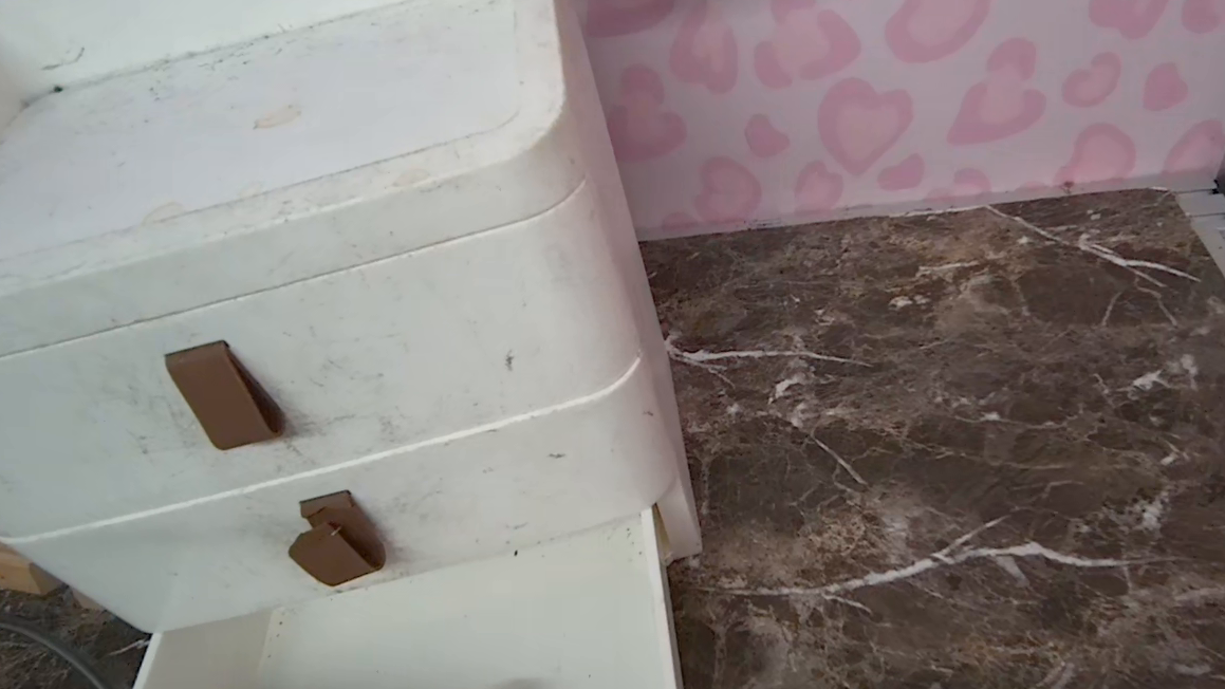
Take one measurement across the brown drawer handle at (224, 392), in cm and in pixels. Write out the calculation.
Physical span ~ 3.4 cm
Edge pixels: (196, 347), (255, 442)
Apparent span = sqrt((255 - 196)**2 + (442 - 347)**2) = 112 px
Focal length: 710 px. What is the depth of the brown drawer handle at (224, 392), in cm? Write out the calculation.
Depth = focal length * physical span / apparent span = 710 * 3.4 / 112 = 21.6 cm
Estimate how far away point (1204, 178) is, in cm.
56.5
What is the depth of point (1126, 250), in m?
0.503
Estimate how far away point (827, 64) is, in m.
0.533
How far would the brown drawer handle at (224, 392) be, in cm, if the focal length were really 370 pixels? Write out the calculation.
Depth = focal length * physical span / apparent span = 370 * 3.4 / 112 = 11.2 cm
